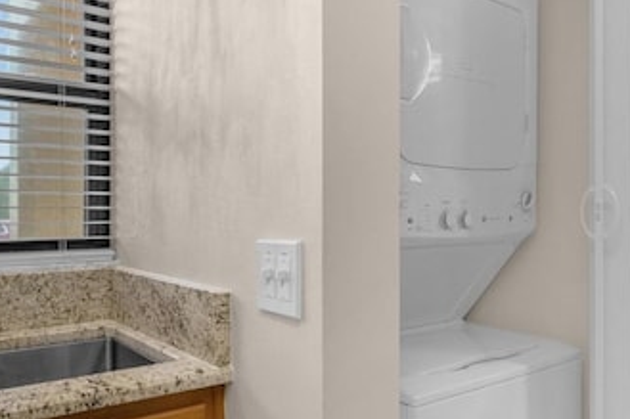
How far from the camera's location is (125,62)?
71.5 inches

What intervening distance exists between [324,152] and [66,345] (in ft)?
3.39

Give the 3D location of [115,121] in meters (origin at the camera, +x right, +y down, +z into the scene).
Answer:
(-0.63, -0.28, 1.88)

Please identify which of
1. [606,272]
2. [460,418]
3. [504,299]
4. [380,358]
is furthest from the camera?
[504,299]

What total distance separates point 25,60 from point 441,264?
134cm

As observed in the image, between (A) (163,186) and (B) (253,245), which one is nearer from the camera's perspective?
(B) (253,245)

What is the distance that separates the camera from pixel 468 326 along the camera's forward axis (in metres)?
2.06

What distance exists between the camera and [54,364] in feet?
5.31

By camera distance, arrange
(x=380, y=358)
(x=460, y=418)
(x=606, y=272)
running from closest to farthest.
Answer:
1. (x=380, y=358)
2. (x=460, y=418)
3. (x=606, y=272)

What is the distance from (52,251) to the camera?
1.77m

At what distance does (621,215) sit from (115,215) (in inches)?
57.8

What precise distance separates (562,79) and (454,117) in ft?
1.58

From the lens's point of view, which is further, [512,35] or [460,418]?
[512,35]

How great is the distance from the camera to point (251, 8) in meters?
1.24

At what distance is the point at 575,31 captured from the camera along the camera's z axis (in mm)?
1845

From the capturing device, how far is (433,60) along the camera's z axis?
1.57m

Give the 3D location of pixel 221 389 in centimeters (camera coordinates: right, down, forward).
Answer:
(-21, 40, 134)

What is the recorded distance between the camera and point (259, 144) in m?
1.22

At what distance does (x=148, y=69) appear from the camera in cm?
167

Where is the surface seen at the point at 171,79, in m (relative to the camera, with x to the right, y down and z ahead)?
(-0.37, -0.34, 1.56)

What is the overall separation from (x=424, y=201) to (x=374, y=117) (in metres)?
0.47

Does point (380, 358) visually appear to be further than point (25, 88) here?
No

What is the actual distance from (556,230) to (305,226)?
1104 millimetres
